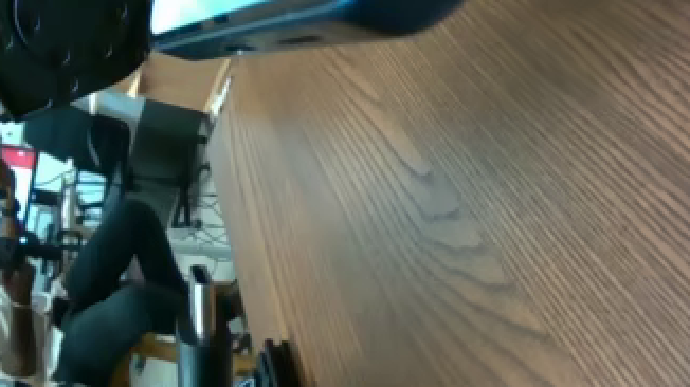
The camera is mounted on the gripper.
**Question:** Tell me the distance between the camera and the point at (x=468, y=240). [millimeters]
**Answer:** 377 millimeters

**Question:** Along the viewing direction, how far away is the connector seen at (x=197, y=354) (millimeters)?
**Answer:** 81 millimeters

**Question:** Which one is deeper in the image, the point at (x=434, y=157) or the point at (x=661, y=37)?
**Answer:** The point at (x=434, y=157)

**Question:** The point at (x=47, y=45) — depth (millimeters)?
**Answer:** 207 millimeters

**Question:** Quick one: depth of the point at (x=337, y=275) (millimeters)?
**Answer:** 501 millimeters

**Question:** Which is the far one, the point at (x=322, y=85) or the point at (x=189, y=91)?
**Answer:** The point at (x=189, y=91)

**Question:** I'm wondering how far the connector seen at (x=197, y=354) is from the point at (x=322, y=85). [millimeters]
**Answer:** 521 millimeters

